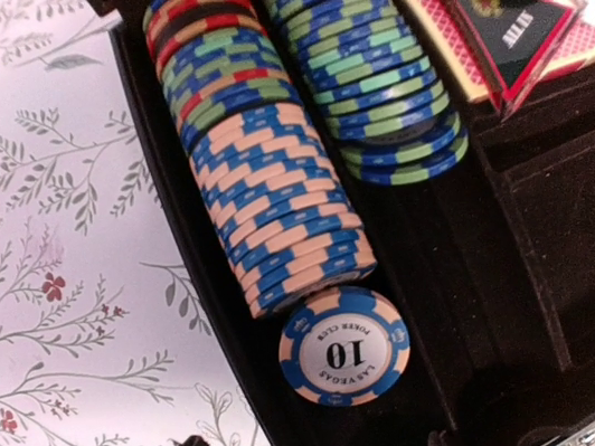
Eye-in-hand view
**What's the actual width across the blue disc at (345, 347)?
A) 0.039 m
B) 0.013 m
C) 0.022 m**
A) 0.039 m

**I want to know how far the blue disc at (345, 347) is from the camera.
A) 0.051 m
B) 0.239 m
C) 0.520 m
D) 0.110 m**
D) 0.110 m

